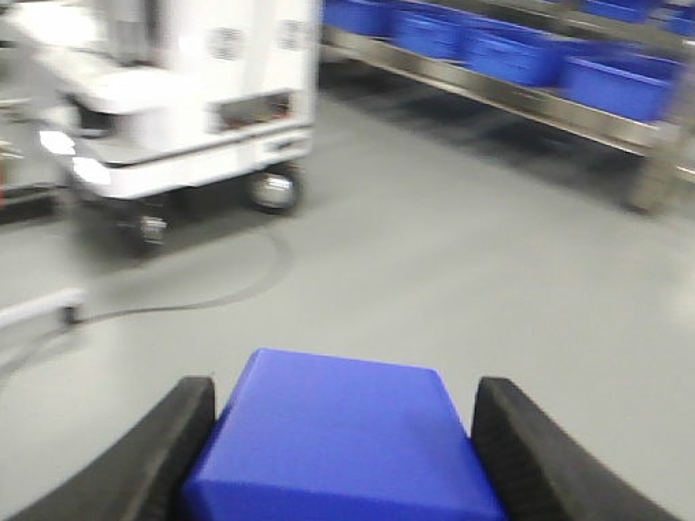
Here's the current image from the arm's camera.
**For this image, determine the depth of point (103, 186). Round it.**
Approximately 6 ft.

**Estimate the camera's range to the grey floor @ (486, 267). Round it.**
Looks like 7 ft.

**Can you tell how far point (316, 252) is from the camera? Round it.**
7 ft.

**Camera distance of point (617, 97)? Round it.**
Point (617, 97) sits about 8 ft away.

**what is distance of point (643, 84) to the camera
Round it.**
The depth is 8 ft.

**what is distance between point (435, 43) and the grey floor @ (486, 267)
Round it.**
Around 4 ft.

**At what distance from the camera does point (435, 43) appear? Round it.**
Estimated at 10 ft.

